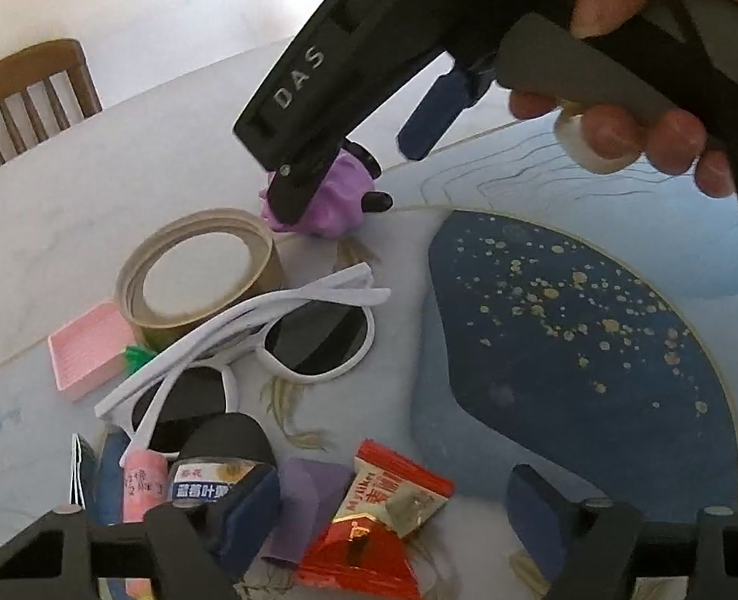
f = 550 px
<question>Tell me how far into the scene the pink ridged tray @ x=86, y=355 sits, measured from the camera. Give it in millimeters. Answer in JSON.</question>
<answer>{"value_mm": 230}</answer>
<question>In this image, which is closer: the pink tube @ x=141, y=487 or the red candy wrapper @ x=378, y=538? Answer in JSON.</question>
<answer>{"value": "red candy wrapper"}</answer>
<question>Of the spot at pixel x=445, y=267 and the small labelled tin @ x=210, y=479, which is a longer way from the camera? Answer in JSON.</question>
<answer>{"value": "spot at pixel x=445, y=267"}</answer>
<question>Work out whether the spot at pixel x=529, y=258 or the spot at pixel x=181, y=122 is the more distant one. Answer in JSON.</question>
<answer>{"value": "spot at pixel x=181, y=122"}</answer>
<question>Find the depth of the spot at pixel x=22, y=435. Give it in millimeters. Answer in JSON.</question>
<answer>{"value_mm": 209}</answer>
